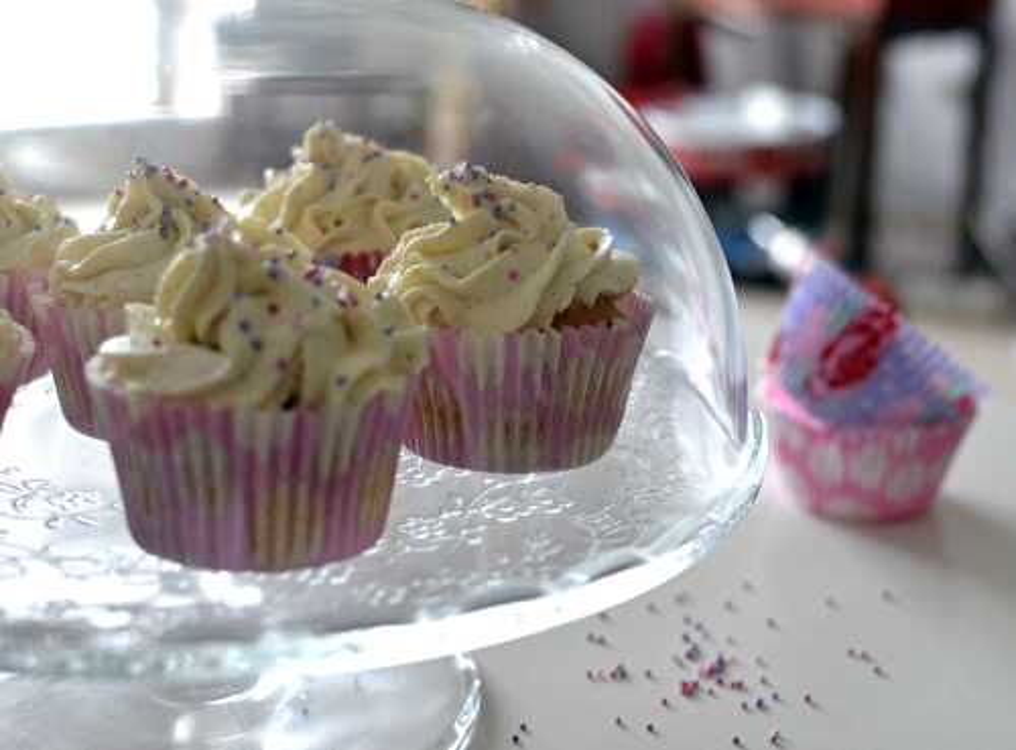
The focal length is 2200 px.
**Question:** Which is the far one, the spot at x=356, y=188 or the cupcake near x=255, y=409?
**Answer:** The spot at x=356, y=188

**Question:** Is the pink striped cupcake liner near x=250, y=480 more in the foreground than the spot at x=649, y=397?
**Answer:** Yes

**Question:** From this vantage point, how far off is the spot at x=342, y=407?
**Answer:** 46.0 centimetres

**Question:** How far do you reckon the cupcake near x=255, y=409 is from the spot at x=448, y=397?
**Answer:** 9.0 centimetres

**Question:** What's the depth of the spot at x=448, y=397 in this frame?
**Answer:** 53.4 centimetres

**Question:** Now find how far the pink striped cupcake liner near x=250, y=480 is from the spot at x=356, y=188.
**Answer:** 16.7 centimetres

